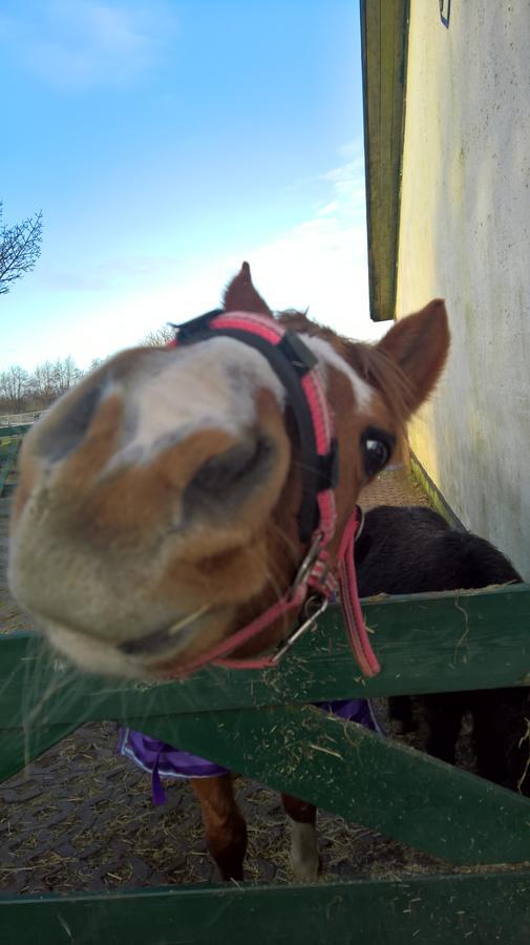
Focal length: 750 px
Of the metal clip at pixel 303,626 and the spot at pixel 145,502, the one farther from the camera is the metal clip at pixel 303,626.
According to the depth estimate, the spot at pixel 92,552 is 45.4 cm from the camera.
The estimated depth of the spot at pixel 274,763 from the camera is 74.0 cm.
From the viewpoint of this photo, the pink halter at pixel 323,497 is 58.8 cm away.
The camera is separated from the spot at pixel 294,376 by 57.6 cm.
